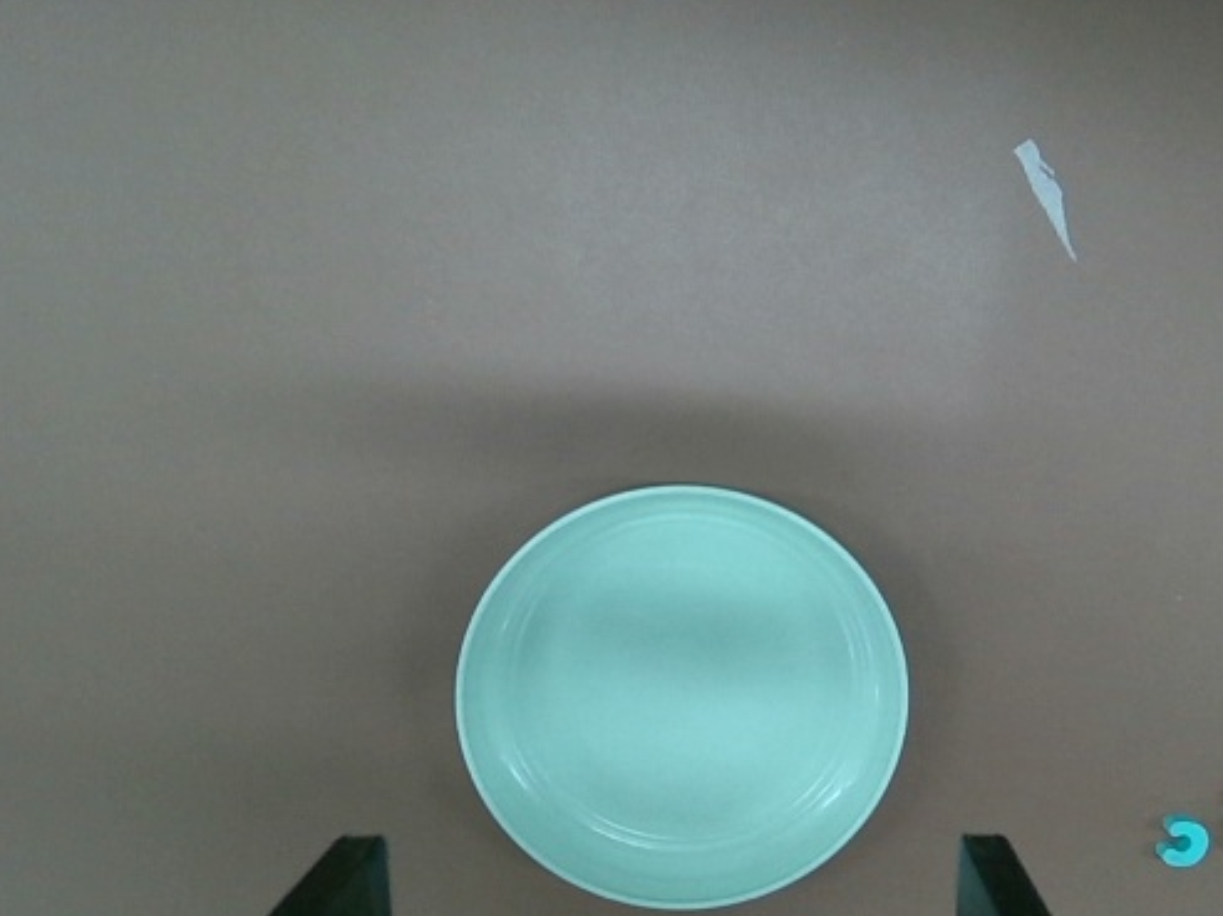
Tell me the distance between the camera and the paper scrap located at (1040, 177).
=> The camera's distance to the paper scrap located at (1040, 177) comes out to 41.1 cm.
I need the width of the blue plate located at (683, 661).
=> For the blue plate located at (683, 661), the width is 19.7 cm.
